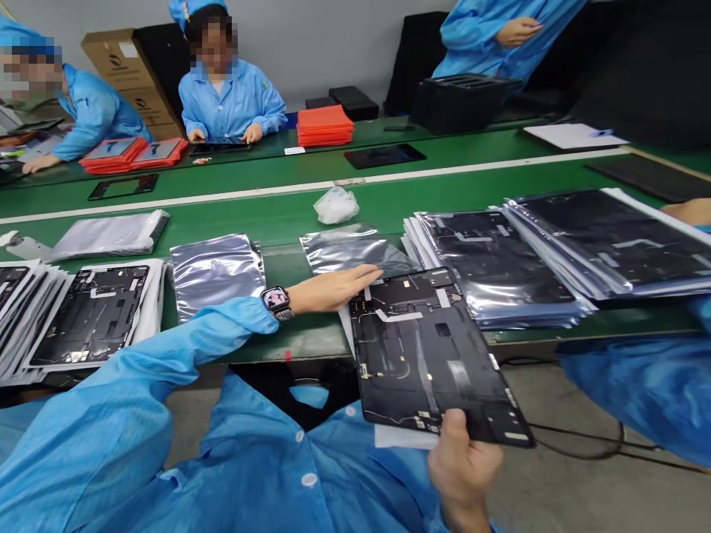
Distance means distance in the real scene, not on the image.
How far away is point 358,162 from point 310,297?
31.32 inches

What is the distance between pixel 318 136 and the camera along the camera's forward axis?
0.904m

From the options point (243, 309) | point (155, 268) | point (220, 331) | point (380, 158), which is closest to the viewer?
point (220, 331)

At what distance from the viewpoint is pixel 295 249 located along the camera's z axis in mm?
565

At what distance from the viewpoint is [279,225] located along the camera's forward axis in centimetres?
62.0

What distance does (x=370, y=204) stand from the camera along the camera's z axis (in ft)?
2.652

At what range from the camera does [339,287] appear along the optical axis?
0.356 m

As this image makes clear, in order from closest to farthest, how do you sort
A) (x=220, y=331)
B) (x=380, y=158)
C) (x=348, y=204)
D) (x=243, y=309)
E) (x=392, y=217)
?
(x=220, y=331), (x=243, y=309), (x=348, y=204), (x=392, y=217), (x=380, y=158)

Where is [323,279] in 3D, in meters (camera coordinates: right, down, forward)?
(-0.048, 0.027, 0.362)

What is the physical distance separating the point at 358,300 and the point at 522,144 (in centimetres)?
113.6

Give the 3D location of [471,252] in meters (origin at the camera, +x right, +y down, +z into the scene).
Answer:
(0.208, -0.036, 0.530)

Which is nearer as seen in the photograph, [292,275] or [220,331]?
[220,331]

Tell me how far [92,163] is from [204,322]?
1.132 m

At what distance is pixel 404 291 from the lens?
1.369ft

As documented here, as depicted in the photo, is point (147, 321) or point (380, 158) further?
point (380, 158)

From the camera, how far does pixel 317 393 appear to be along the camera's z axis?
2.065ft

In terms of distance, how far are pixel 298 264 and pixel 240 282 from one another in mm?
145

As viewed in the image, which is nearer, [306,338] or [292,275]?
[306,338]

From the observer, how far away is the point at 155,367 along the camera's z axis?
0.245 meters

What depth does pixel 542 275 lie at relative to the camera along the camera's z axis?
52.6 cm

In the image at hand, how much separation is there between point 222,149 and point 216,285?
3.157 feet

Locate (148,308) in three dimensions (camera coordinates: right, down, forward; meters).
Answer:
(-0.417, 0.119, 0.389)

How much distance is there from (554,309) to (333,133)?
3.123 ft
